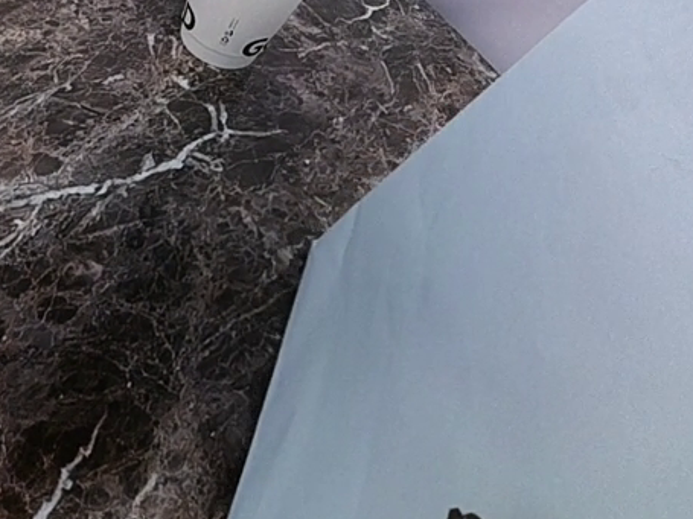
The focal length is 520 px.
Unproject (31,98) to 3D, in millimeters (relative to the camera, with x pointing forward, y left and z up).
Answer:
(255, 181, 96)

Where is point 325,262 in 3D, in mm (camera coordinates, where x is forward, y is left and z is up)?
(272, 11, -2)

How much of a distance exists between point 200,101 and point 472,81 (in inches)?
13.00

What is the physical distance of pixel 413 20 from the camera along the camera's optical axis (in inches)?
21.10

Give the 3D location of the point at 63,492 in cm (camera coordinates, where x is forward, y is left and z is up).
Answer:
(18.4, 11.9, -10.0)

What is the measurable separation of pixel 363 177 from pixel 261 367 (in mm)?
165

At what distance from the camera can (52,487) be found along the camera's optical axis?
7.18 inches

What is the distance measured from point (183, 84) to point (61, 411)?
0.724ft

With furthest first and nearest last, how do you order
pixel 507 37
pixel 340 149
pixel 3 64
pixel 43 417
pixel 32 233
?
pixel 507 37 → pixel 340 149 → pixel 3 64 → pixel 32 233 → pixel 43 417

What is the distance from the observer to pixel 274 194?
31.9 centimetres

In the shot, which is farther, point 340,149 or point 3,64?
point 340,149

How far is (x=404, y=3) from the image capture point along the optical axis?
0.55m

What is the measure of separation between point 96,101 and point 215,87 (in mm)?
85

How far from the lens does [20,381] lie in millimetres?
194

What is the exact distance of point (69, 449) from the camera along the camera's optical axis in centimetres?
19.4

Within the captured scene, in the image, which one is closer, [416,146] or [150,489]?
[150,489]

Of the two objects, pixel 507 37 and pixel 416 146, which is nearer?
pixel 416 146

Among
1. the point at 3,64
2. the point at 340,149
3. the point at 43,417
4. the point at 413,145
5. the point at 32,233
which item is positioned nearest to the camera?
the point at 43,417

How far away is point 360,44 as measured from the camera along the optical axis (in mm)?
452

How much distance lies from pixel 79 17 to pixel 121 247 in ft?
0.60

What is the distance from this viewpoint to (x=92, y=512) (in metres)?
0.19

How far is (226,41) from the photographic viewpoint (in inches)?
12.60

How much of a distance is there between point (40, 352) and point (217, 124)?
7.14 inches
